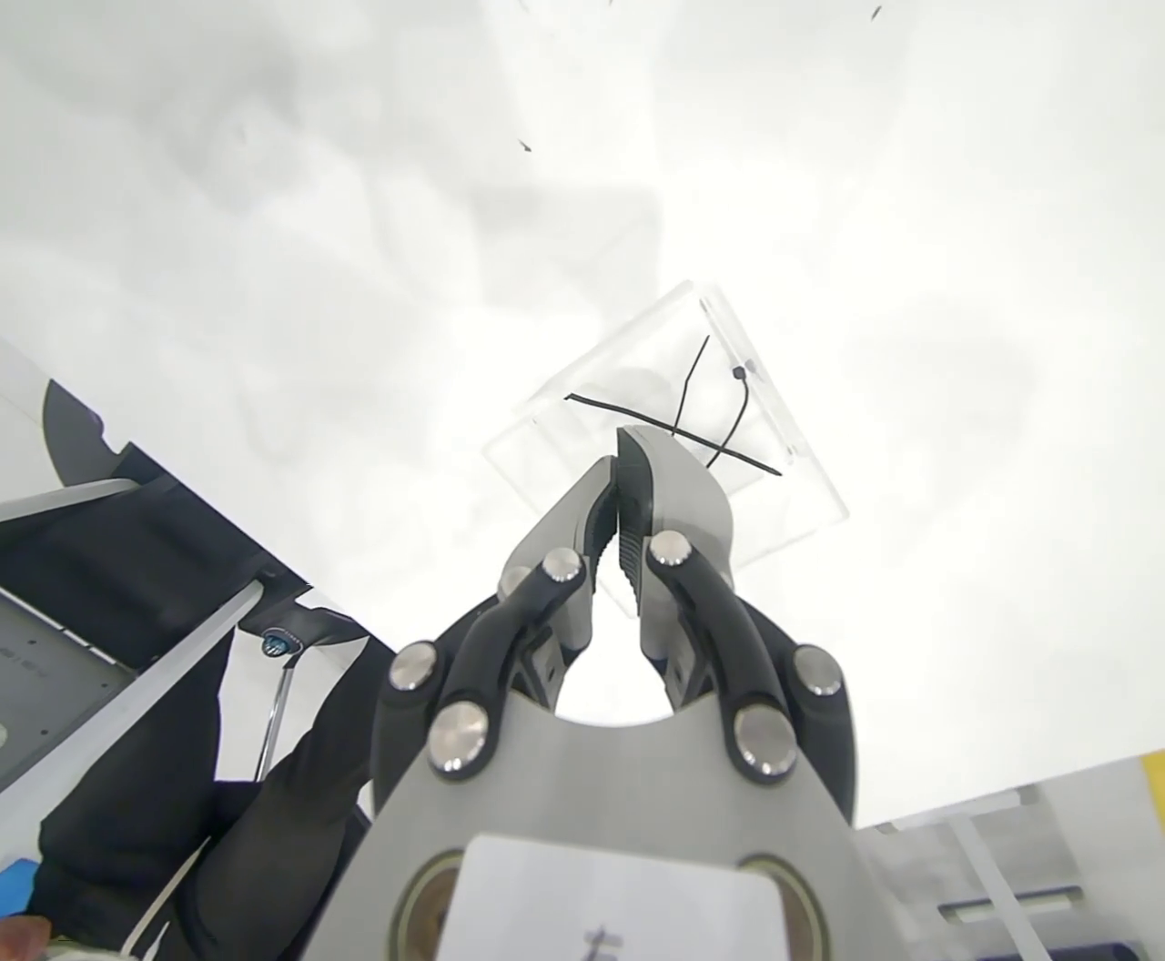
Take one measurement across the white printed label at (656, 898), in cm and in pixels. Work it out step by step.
Actual span ≈ 3.5 cm
Edges: (453, 898), (779, 898)
Span in the image = 779 − 453 = 326 px
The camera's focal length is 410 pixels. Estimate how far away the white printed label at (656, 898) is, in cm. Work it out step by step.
Distance = focal length × actual span / span in the image = 410 × 3.5 / 326 = 4.4 cm
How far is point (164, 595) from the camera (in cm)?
48.7
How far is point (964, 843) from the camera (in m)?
1.246
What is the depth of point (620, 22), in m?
0.122
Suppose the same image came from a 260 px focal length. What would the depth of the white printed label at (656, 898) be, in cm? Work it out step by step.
Distance = focal length × actual span / span in the image = 260 × 3.5 / 326 = 2.8 cm
